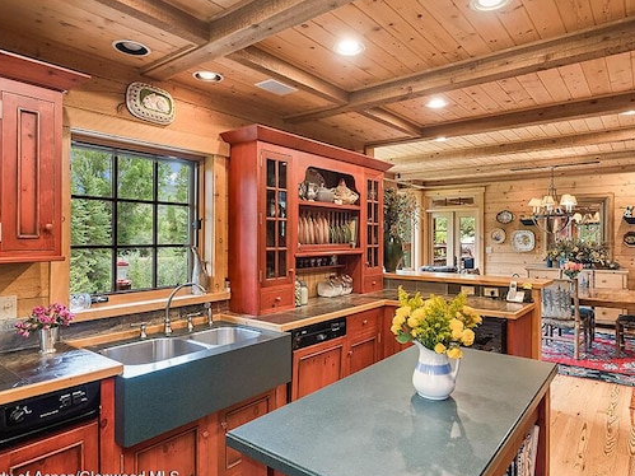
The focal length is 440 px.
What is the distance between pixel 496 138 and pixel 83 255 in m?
4.40

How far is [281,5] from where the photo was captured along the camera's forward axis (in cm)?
184

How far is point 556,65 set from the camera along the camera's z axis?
2406mm

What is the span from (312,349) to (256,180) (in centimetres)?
125

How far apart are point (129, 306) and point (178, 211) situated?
2.57 ft

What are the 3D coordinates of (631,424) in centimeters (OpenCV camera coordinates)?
(245, 145, 347)

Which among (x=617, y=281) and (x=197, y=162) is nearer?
(x=197, y=162)

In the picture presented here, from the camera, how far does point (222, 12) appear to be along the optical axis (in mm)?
2040

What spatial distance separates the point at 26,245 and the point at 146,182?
1.04m

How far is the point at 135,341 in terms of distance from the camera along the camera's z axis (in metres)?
2.56

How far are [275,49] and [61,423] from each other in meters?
2.13

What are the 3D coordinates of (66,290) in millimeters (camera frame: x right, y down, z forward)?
(-1365, 287, 2374)

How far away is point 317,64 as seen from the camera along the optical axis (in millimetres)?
2714

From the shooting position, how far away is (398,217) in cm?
476

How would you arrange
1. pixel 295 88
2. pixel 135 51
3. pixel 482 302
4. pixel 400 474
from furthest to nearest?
1. pixel 482 302
2. pixel 295 88
3. pixel 135 51
4. pixel 400 474

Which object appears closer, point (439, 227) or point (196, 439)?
point (196, 439)

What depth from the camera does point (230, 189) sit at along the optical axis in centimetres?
322

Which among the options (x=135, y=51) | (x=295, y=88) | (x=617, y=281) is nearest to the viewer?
(x=135, y=51)

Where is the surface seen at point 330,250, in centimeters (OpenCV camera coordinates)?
(11, 10, 378)

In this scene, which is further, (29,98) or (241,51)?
(241,51)

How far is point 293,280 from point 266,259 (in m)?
0.33

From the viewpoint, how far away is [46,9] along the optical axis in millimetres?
1922

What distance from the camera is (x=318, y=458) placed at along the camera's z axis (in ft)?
3.93
